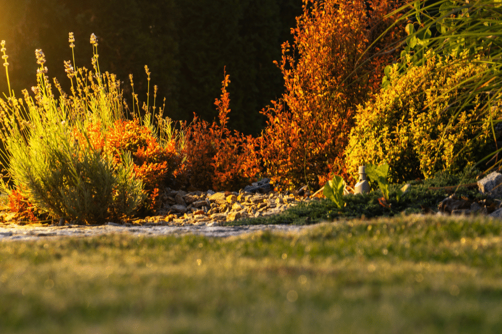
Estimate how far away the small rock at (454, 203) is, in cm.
428.5
